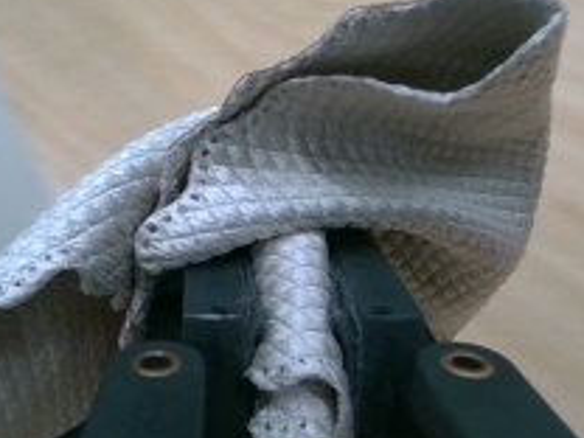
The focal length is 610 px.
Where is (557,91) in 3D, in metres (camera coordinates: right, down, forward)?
(0.111, -0.054, 0.273)

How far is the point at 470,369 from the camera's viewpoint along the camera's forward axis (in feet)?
0.240

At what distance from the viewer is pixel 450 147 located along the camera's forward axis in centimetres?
9.1

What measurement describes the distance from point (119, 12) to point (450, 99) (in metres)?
0.266

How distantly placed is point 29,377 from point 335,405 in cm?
5.4

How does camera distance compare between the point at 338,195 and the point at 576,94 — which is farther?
the point at 576,94

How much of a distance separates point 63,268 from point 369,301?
0.145 ft

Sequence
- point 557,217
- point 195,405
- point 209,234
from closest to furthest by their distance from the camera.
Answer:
point 195,405
point 209,234
point 557,217

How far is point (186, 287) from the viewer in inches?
3.19

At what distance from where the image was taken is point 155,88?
274 mm

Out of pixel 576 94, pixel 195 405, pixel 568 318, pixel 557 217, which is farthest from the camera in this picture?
pixel 576 94

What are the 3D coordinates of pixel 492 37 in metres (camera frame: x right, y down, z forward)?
(0.027, -0.025, 0.087)

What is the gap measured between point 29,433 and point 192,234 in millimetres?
51

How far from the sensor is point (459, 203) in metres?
0.093

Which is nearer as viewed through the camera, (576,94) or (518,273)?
(518,273)

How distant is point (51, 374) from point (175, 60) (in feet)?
0.692

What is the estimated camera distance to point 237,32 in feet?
0.976

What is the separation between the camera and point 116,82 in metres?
0.276

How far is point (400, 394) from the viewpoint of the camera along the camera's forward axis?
7.7cm

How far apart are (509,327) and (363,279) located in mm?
141

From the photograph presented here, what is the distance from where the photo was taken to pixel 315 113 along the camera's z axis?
0.282 ft

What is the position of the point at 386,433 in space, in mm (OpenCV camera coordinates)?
(12, 27, 78)

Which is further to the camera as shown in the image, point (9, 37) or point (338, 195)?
point (9, 37)
